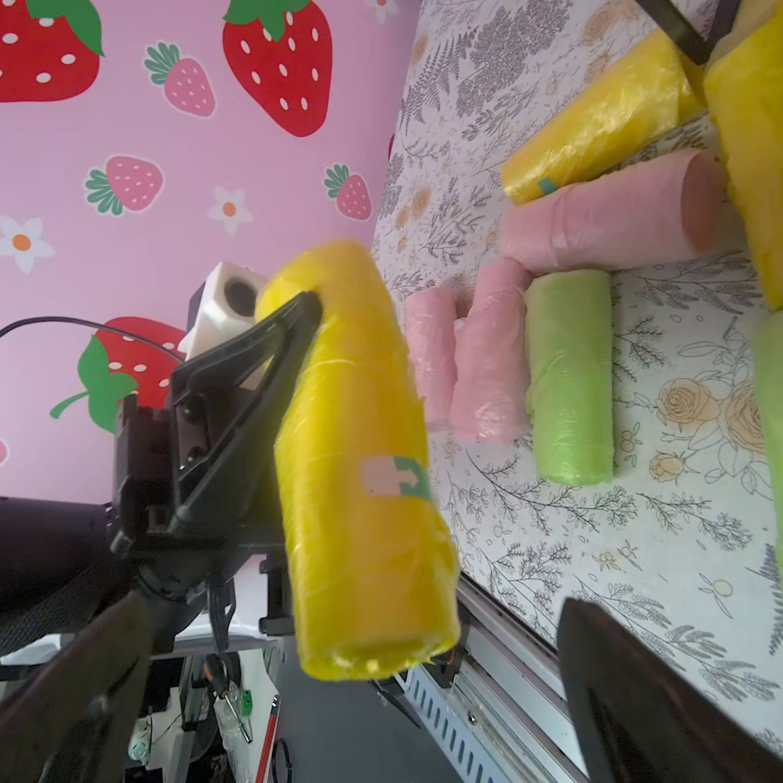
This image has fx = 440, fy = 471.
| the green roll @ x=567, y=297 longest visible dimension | 137 millimetres |
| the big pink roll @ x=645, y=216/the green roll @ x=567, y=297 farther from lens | the green roll |
